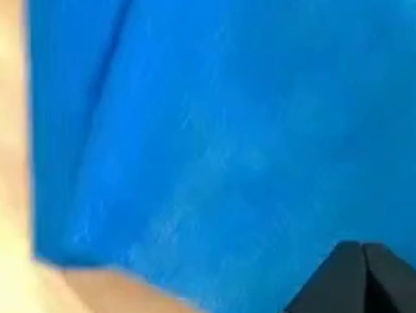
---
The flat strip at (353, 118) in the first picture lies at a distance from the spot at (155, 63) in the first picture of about 5.6 cm.
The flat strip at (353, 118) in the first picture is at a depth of 12.7 cm.
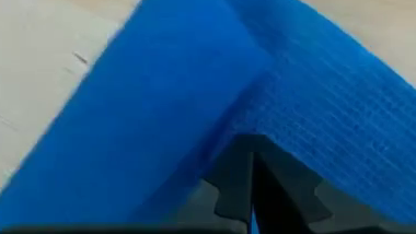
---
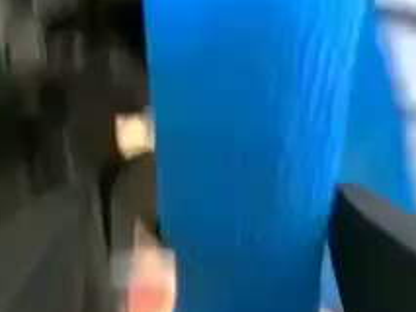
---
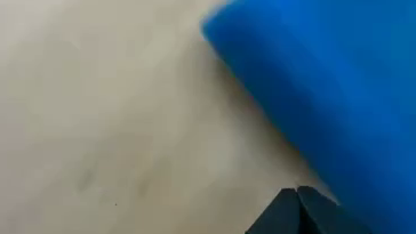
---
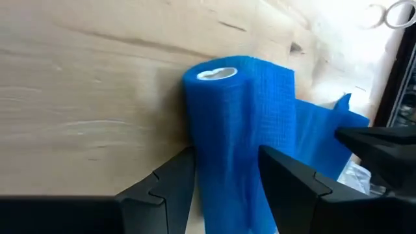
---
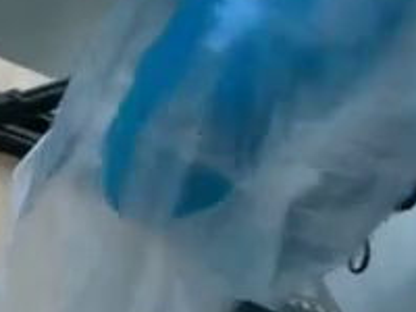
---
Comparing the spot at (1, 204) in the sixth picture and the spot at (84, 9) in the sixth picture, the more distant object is the spot at (84, 9) in the sixth picture.
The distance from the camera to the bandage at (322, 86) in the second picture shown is 10.4 cm.
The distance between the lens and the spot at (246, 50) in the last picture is 11.1 cm.
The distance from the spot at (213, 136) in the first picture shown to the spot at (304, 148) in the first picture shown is 2.6 cm.
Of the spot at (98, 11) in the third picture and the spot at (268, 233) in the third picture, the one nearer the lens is the spot at (268, 233) in the third picture.
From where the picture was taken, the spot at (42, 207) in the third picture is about 9.3 cm away.
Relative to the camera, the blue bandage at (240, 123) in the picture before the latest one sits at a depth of 10.9 cm.
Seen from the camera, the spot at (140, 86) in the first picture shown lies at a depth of 15.3 cm.
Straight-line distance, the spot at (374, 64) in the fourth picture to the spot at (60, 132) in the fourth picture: 11.6 cm.
